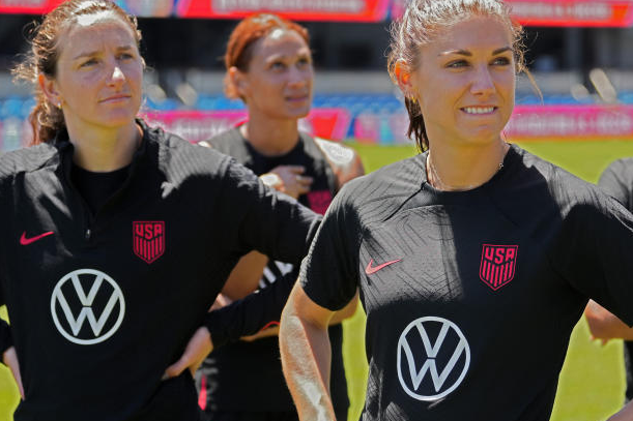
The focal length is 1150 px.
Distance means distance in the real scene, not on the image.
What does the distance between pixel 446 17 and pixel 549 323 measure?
0.71 m

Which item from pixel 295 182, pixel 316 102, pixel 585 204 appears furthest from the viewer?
pixel 316 102

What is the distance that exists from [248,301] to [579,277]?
1.18 metres

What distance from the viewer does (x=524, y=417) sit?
2.37 m

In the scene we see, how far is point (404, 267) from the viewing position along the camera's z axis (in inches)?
98.3

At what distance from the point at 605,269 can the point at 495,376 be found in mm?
318

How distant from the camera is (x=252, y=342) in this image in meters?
4.00

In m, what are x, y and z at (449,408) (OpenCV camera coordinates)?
(0.28, 0.41, 2.37)

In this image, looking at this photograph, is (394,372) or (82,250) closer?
(394,372)

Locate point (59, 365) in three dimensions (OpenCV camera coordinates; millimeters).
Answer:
(-656, 398, 2971)

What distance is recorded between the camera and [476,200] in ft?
8.16

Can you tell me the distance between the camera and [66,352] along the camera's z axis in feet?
9.74

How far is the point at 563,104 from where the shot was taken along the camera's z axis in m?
34.1

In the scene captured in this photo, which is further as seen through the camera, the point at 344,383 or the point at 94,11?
the point at 344,383

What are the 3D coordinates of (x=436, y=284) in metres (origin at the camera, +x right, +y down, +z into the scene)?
(0.26, 0.16, 2.43)

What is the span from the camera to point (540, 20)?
119 feet

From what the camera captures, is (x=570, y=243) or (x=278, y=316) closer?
(x=570, y=243)

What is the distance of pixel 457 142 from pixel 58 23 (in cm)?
133

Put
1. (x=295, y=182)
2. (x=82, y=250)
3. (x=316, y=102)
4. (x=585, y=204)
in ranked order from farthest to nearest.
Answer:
(x=316, y=102)
(x=295, y=182)
(x=82, y=250)
(x=585, y=204)

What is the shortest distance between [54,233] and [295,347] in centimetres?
73

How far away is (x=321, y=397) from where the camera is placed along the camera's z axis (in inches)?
109

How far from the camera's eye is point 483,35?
2501mm

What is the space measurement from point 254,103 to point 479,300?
225cm
